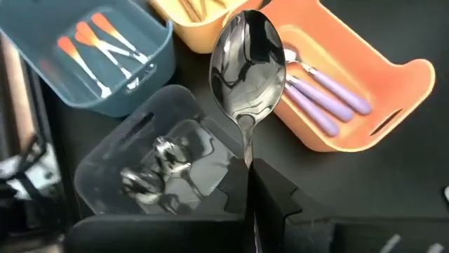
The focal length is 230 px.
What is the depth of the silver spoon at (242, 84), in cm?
11.5
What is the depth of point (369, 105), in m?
0.290
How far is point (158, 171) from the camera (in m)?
0.274
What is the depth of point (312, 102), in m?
0.298
